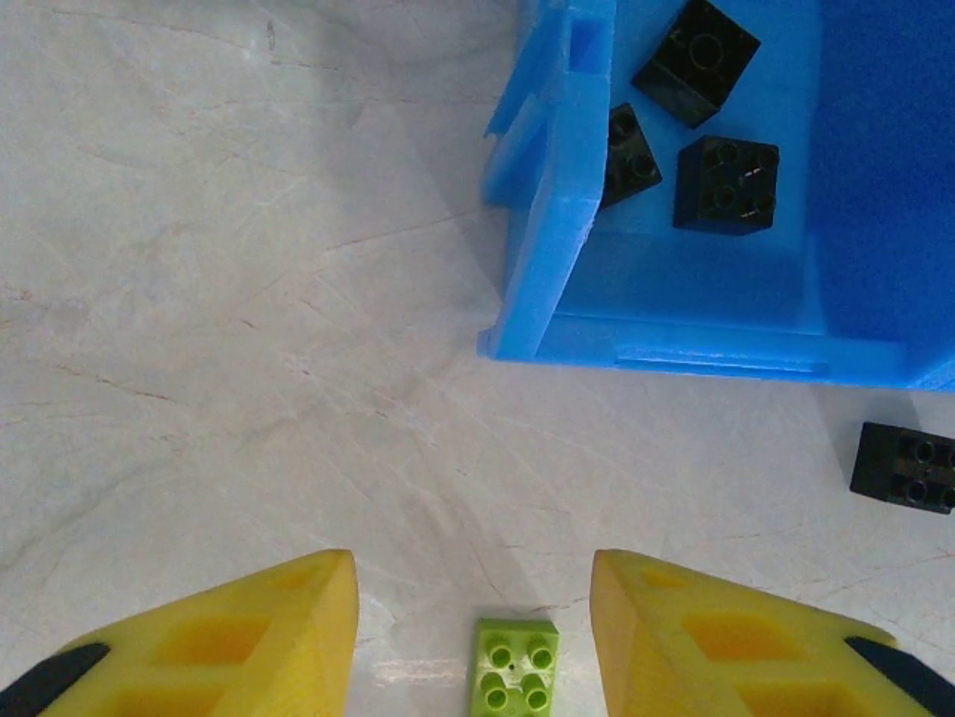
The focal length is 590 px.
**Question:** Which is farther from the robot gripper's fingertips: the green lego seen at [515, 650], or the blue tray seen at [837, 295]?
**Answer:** The blue tray

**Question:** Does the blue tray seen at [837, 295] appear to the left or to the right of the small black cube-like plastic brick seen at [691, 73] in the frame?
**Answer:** Right

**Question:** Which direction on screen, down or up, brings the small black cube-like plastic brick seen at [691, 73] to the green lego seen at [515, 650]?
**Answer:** Down

